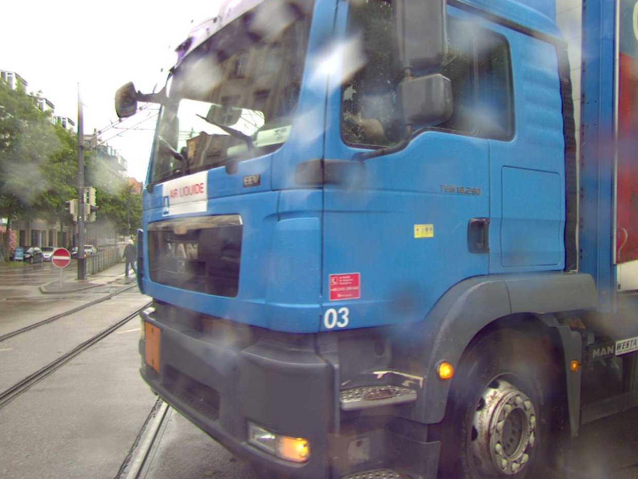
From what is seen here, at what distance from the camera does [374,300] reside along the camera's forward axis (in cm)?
231

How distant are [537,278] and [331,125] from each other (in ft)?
5.65

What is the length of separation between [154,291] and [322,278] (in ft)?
6.24

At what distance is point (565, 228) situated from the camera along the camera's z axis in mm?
3310

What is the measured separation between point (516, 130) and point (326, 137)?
1.35 m

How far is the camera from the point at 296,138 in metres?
2.22

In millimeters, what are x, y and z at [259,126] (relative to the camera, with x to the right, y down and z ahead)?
(-269, -489, 2252)

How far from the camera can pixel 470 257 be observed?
9.07 ft

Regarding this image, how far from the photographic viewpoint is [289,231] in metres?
2.25

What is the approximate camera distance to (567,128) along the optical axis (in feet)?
11.4

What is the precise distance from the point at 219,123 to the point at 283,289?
0.98 meters

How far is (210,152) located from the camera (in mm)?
2819

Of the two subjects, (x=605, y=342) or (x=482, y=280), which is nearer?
(x=482, y=280)

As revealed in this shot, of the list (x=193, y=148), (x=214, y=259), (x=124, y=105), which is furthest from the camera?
(x=124, y=105)

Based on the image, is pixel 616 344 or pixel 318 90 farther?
pixel 616 344

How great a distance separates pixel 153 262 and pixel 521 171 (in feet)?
8.04

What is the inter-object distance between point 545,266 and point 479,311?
2.47 ft

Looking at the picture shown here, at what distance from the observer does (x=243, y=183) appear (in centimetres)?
244

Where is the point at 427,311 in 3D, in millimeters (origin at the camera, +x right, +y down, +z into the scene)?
(533, 344, 2558)

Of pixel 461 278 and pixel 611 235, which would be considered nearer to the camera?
pixel 461 278

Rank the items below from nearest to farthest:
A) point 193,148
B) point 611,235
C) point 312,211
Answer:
point 312,211, point 193,148, point 611,235

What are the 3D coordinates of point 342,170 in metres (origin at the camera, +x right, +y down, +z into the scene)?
(0.10, -0.29, 2.25)

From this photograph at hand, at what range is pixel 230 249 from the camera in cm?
237
